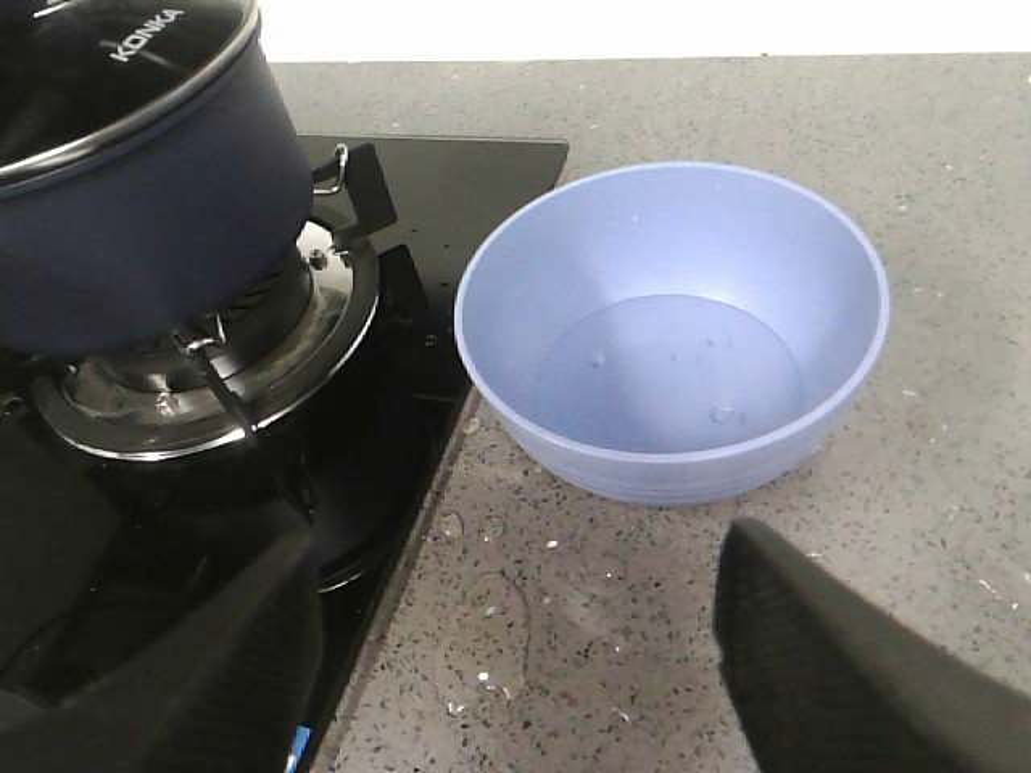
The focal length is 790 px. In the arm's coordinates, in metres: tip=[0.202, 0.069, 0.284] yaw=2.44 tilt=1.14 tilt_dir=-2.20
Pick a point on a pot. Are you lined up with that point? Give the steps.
Pot: pixel (155, 177)
Where the gripper would land if lowered vertically: below the image
Offset right in the image ≈ -0.126 m
Offset up in the image ≈ 0.177 m
Image right, in the arm's axes = (cos(yaw), sin(yaw)) = (cos(2.44), sin(2.44)) = (-0.764, 0.645)
Image up, in the arm's axes = (-sin(yaw), cos(yaw)) = (-0.645, -0.764)
Move = offset right * image right + offset up * image up = -0.126 * (-0.764, 0.645) + 0.177 * (-0.645, -0.764) = (-0.018, -0.216) m
Goal = tip + move = (0.202, 0.069) + (-0.018, -0.216) = (0.184, -0.147) m
Distance to move = sqrt((-0.018)^2 + (-0.216)^2) = 0.217 m
Lined up (within 0.02 m)? 0.217 >= 0.02, so no
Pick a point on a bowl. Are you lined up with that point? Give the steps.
Bowl: pixel (670, 326)
Where the gripper would land if lowered vertically: below the image
Offset right in the image ≈ 0.045 m
Offset up in the image ≈ 0.194 m
Image right, in the arm's axes = (cos(yaw), sin(yaw)) = (cos(2.44), sin(2.44)) = (-0.764, 0.645)
Image up, in the arm's axes = (-sin(yaw), cos(yaw)) = (-0.645, -0.764)
Move = offset right * image right + offset up * image up = 0.045 * (-0.764, 0.645) + 0.194 * (-0.645, -0.764) = (-0.160, -0.119) m
Goal = tip + move = (0.202, 0.069) + (-0.160, -0.119) = (0.042, -0.050) m
Distance to move = sqrt((-0.160)^2 + (-0.119)^2) = 0.199 m
Lined up (within 0.02 m)? 0.199 >= 0.02, so no
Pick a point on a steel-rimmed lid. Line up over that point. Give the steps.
Steel-rimmed lid: pixel (99, 52)
Where the gripper would land if lowered vertically: below the image
Offset right in the image ≈ -0.140 m
Offset up in the image ≈ 0.210 m
Image right, in the arm's axes = (cos(yaw), sin(yaw)) = (cos(2.44), sin(2.44)) = (-0.764, 0.645)
Image up, in the arm's axes = (-sin(yaw), cos(yaw)) = (-0.645, -0.764)
Move = offset right * image right + offset up * image up = -0.140 * (-0.764, 0.645) + 0.210 * (-0.645, -0.764) = (-0.028, -0.251) m
Goal = tip + move = (0.202, 0.069) + (-0.028, -0.251) = (0.174, -0.182) m
Distance to move = sqrt((-0.028)^2 + (-0.251)^2) = 0.253 m
Lined up before moving (within 0.02 m)? 0.253 >= 0.02, so no
